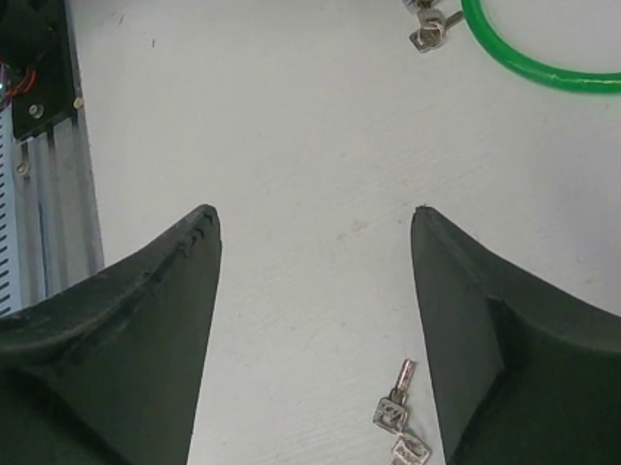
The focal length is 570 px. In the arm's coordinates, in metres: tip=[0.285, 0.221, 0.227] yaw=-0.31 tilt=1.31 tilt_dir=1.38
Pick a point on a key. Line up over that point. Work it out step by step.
Key: at (389, 417)
Where the gripper would land: (463, 313)
Gap right in the image ≈ -0.046 m
Gap up in the image ≈ -0.056 m
Image right, in the arm's axes = (cos(yaw), sin(yaw)) = (cos(-0.31), sin(-0.31)) = (0.952, -0.305)
Image up, in the arm's axes = (-sin(yaw), cos(yaw)) = (0.305, 0.952)
Move = gap right × image right + gap up × image up = -0.046 × (0.952, -0.305) + (-0.056) × (0.305, 0.952) = (-0.061, -0.039) m
Goal = tip + move = (0.285, 0.221) + (-0.061, -0.039) = (0.224, 0.182) m
Length of the move = √((-0.061)² + (-0.039)²) = 0.072 m
Lined up before moving (within 0.02 m)? 0.072 ≥ 0.02, so no
